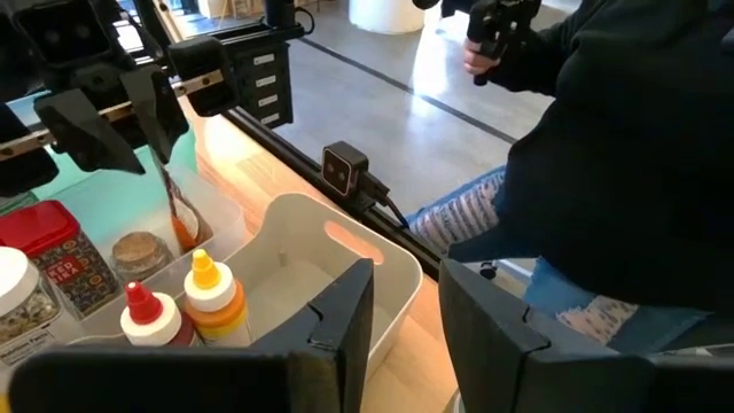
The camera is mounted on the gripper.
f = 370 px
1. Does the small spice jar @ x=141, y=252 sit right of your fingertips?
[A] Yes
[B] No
B
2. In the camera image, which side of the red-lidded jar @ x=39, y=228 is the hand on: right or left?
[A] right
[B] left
A
